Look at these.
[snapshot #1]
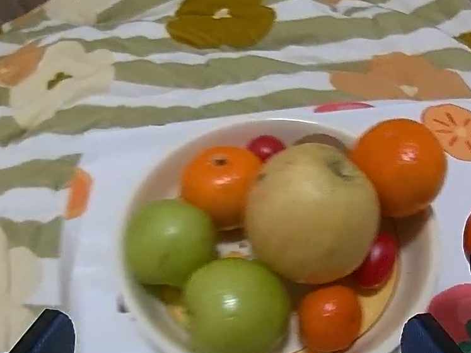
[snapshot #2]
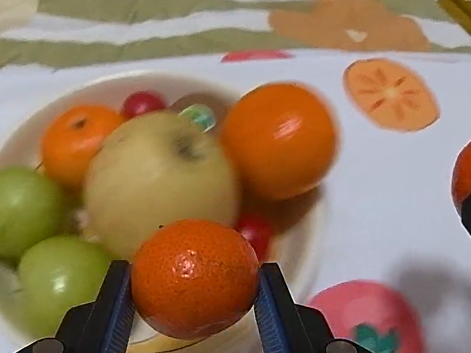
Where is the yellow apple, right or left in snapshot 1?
Right
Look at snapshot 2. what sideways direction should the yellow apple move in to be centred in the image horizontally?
Right
